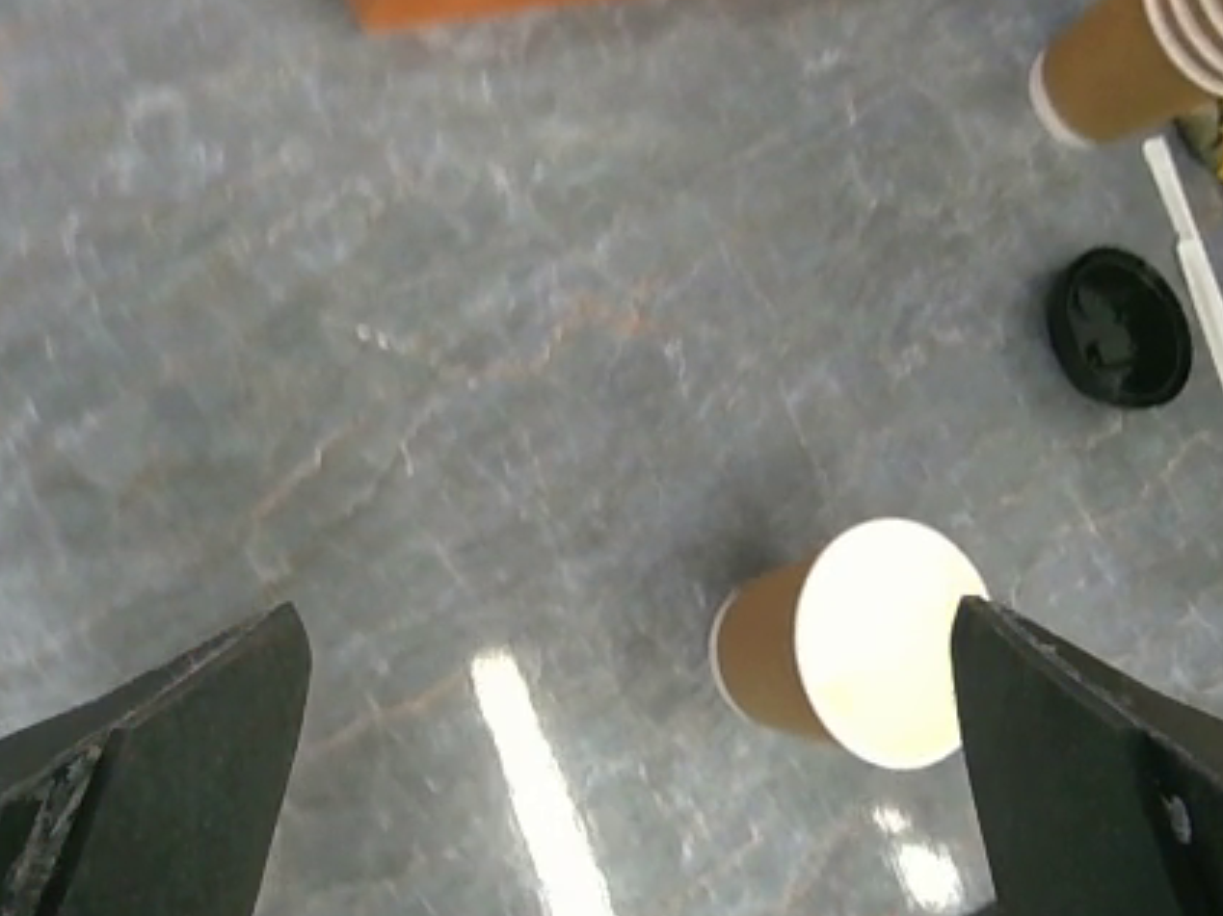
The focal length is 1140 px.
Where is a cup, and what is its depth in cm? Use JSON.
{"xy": [831, 651], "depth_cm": 39.5}
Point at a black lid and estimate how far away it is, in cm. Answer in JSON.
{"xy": [1114, 310], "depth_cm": 61.0}
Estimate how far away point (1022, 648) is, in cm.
12.3
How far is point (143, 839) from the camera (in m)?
0.10
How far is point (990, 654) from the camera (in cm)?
13.4
